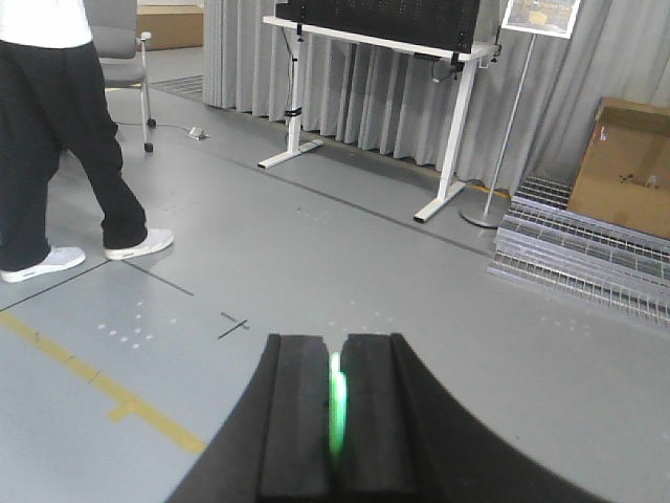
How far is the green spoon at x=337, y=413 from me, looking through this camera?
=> 10.1 cm
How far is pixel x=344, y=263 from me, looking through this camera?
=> 221.5 cm
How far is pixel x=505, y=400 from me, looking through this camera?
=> 160.3 cm
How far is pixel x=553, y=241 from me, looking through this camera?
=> 234.5 cm
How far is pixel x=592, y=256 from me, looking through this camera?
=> 224.4 cm
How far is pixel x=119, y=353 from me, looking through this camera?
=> 160.8 cm
